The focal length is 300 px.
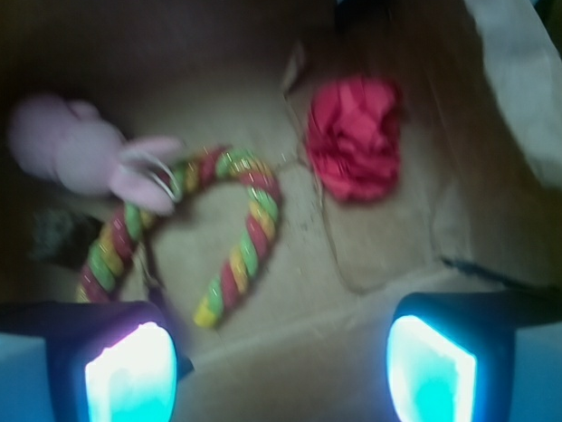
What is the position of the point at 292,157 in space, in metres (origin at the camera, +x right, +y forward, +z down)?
(0.007, 0.181, -0.032)

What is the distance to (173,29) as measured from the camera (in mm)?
162

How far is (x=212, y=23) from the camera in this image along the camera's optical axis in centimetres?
16.7

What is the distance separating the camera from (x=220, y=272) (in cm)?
16.7

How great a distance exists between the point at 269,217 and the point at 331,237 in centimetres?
3.9

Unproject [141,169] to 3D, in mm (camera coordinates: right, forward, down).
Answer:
(-68, 142, -20)

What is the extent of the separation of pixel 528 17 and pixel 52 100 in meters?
0.187

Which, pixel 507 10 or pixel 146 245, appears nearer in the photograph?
pixel 507 10

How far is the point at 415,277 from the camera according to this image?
6.69 inches

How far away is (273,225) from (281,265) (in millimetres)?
26

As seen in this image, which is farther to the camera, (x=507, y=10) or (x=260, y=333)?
(x=260, y=333)

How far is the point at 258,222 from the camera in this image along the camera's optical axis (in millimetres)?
163

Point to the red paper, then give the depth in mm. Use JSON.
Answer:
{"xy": [356, 137], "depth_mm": 137}

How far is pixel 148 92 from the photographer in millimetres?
181

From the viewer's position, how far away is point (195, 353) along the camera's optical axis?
0.163 meters

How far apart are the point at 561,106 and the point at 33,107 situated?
0.658 ft

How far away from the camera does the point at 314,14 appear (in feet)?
0.596
